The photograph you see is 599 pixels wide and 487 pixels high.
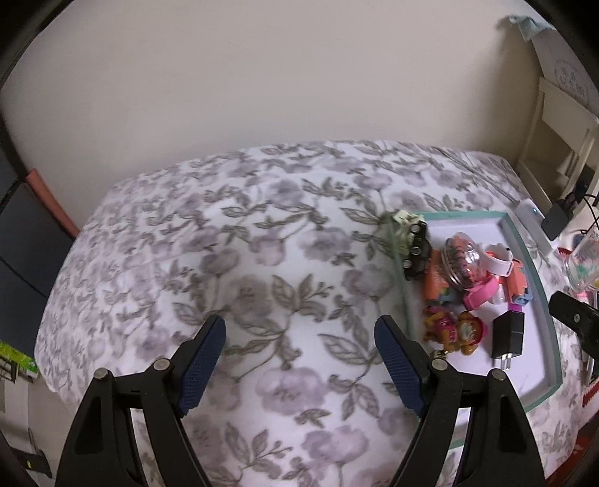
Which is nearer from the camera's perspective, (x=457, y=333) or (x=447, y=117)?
(x=457, y=333)

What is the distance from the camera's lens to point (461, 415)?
15.9 centimetres

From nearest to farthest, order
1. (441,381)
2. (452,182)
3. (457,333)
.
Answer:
(441,381) < (457,333) < (452,182)

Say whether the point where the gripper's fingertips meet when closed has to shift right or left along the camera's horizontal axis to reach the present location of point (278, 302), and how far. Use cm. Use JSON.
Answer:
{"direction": "left", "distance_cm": 2.4}

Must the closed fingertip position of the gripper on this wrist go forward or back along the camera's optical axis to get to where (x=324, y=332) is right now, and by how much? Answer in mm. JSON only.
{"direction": "forward", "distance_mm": 120}

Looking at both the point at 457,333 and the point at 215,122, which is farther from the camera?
the point at 215,122

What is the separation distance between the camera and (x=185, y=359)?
0.248 ft

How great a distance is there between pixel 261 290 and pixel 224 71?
1.551ft

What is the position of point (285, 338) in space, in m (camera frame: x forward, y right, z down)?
(0.253, -0.015, 0.093)

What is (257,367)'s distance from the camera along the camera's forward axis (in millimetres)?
238

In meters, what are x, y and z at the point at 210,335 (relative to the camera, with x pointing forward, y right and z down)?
(0.094, -0.040, 0.035)

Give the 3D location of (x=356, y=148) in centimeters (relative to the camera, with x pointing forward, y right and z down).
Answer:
(43.9, 12.3, -23.1)

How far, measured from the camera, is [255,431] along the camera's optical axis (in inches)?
7.66

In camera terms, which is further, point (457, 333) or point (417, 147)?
point (417, 147)

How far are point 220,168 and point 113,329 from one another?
1.339 ft

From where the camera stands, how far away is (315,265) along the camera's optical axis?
0.301 m

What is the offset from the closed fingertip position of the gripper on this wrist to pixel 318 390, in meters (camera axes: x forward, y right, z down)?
(0.084, 0.021, 0.105)

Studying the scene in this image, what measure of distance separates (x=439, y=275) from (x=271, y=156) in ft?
1.331

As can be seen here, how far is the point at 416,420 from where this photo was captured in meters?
0.173

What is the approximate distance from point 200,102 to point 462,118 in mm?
627

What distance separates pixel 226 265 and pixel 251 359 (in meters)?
0.143

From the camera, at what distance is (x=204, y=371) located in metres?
0.082

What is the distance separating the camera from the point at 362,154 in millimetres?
425

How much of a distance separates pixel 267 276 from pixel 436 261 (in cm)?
21.9

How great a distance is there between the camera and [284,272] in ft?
0.994

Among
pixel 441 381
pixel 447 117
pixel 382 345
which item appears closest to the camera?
pixel 441 381

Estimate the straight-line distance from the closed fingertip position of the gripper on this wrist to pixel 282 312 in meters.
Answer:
0.146
